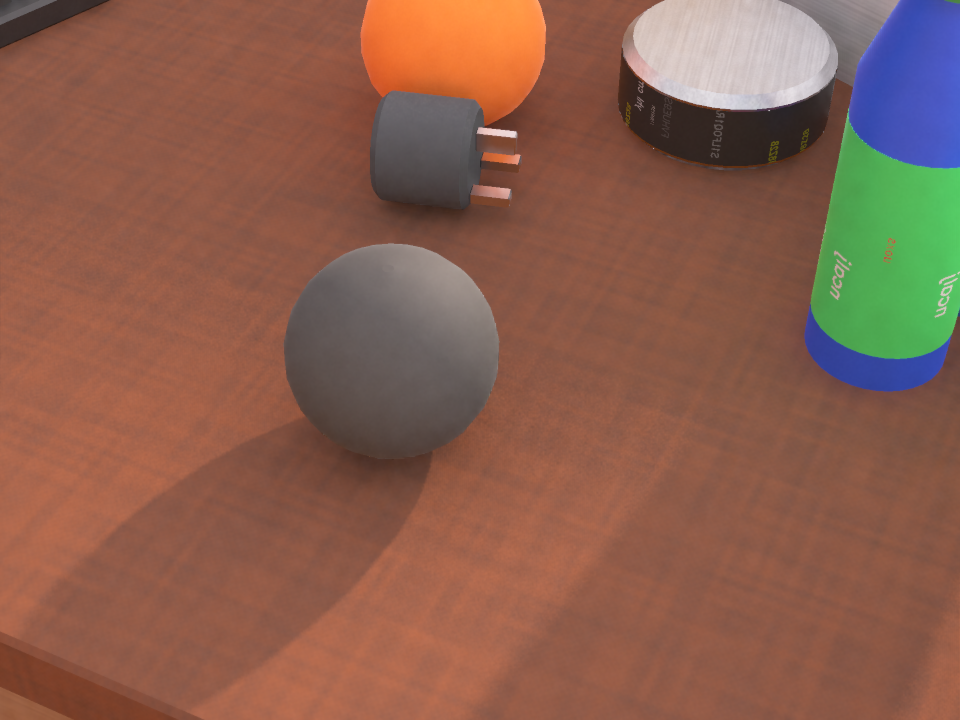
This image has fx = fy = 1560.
Can you tell me which is farther away, the plug at [438, 152] or the ball at [391, 351]?

Looks like the plug.

What's the depth to the can at [726, 81]?

Close to 59.2 centimeters.

From where this photo was taken, how far away is the point at [957, 189]?

About 46.2 centimeters.

Tell me how far into the scene the point at [239, 655] sits, measured from the camera.

Around 44.0 centimeters.

